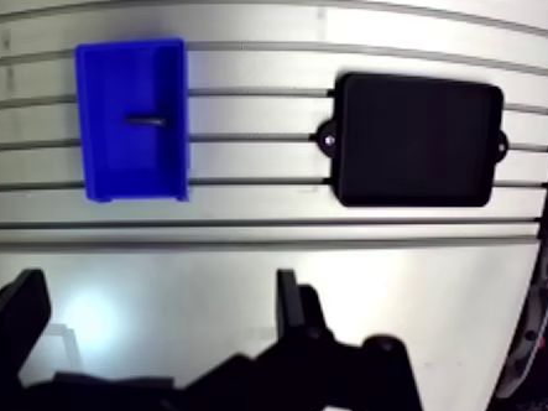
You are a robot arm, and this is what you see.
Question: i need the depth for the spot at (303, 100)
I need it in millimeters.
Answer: 505 mm

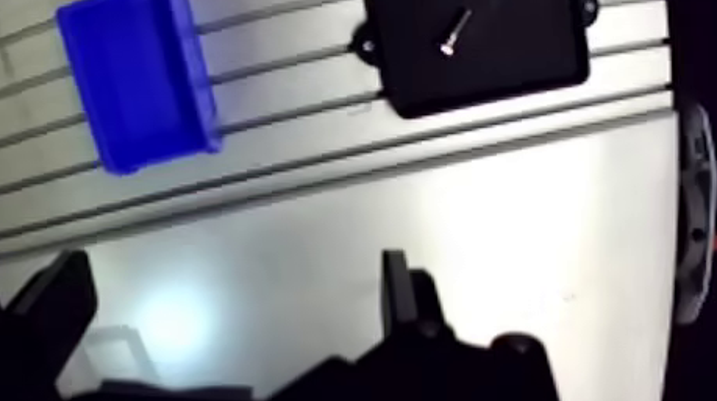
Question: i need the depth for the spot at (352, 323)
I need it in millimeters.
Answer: 641 mm

